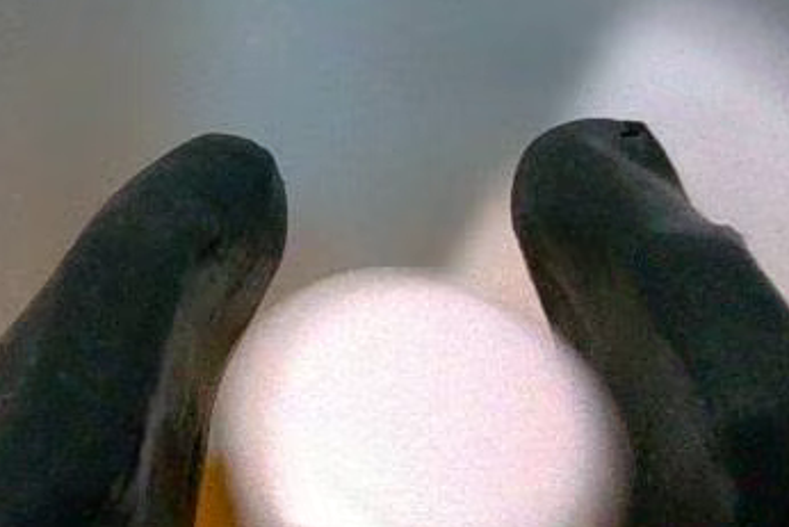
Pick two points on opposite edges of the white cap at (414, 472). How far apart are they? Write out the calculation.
Actual size ≈ 3.0 cm
Edges: (239, 519), (614, 420)
Apparent size = √((614 − 239)² + (519 − 420)²) = 388 px
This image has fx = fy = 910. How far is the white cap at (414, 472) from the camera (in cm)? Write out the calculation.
Distance = focal length × actual size ÷ apparent size = 910 × 3.0 ÷ 388 = 7.0 cm
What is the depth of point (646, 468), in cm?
6.6
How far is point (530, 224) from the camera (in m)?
0.090
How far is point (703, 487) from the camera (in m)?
0.060
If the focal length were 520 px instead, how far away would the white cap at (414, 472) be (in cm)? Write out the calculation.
Distance = focal length × actual size ÷ apparent size = 520 × 3.0 ÷ 388 = 4.0 cm
